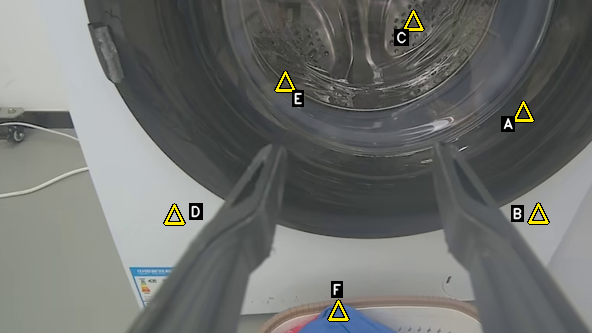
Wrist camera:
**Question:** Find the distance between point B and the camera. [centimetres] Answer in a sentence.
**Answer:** As far as I can tell, point B is 47.2 cm from the camera.

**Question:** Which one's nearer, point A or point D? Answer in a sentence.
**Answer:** Weighing point A against point D for camera distance, the nearer is point A.

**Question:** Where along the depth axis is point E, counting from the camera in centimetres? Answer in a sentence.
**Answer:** In camera coordinates, point E has a depth of 40.1 cm.

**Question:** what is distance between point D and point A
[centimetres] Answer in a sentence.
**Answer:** The distance from point D to point A is 41.1 cm.

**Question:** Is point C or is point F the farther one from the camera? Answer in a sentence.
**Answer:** Checking point C against point F, the farther from the camera turns out to be point F.

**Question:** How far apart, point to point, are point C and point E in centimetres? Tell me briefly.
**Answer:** Straight-line distance, point C to point E: 15.1 cm.

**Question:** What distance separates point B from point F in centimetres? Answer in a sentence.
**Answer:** The Euclidean distance from point B to point F measures 30.0 cm.

